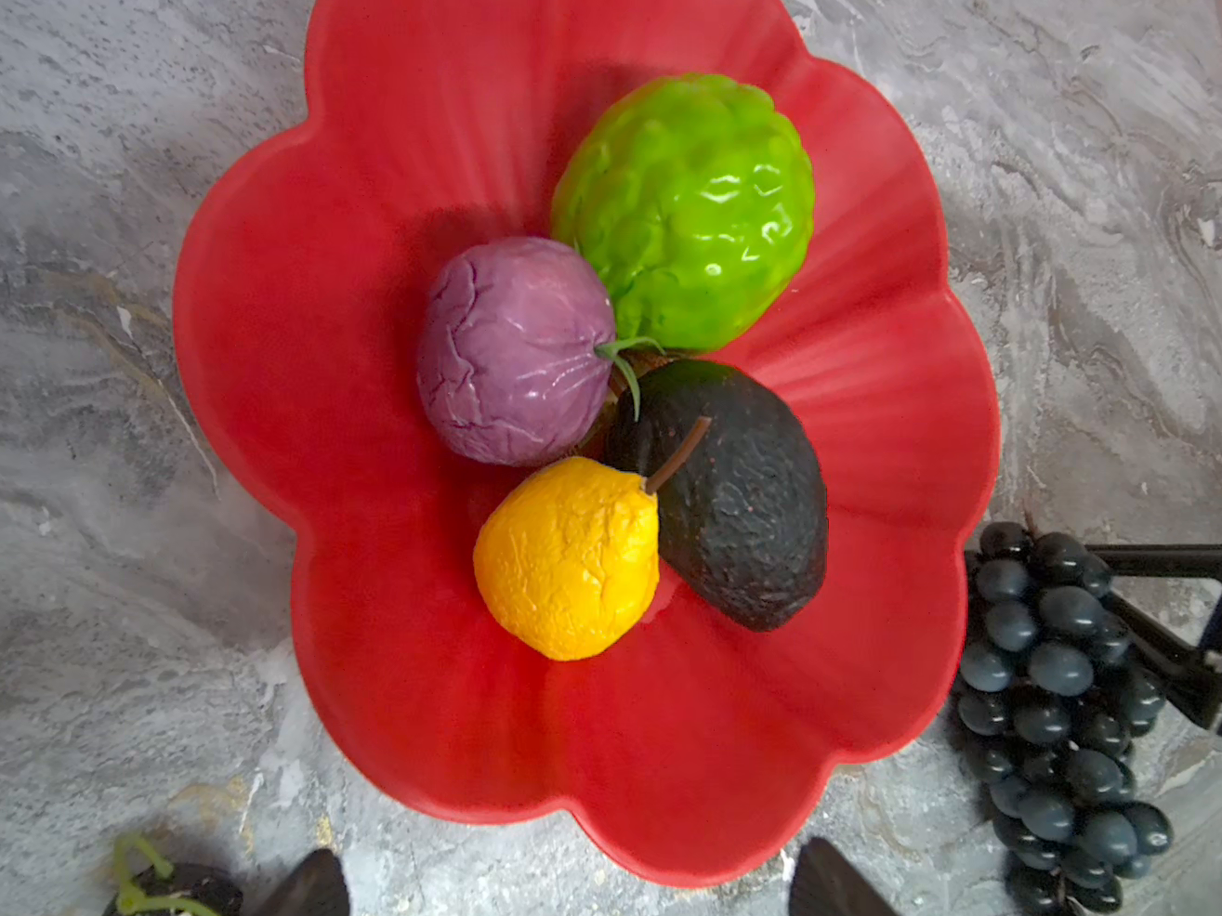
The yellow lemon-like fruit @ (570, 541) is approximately 5 cm in width.
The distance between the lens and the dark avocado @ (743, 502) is 18 cm.
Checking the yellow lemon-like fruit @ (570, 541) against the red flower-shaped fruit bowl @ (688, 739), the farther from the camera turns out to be the red flower-shaped fruit bowl.
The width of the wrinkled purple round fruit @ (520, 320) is 5 cm.
